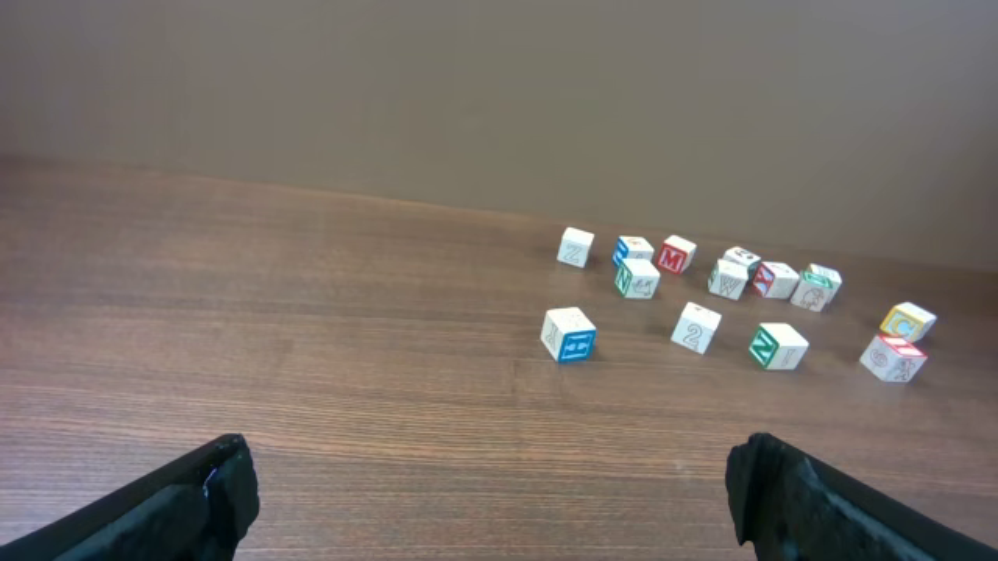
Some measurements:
[request] Can you confirm the baseball cube located at (x=569, y=329) lies to the right of the end effector?
[reply] yes
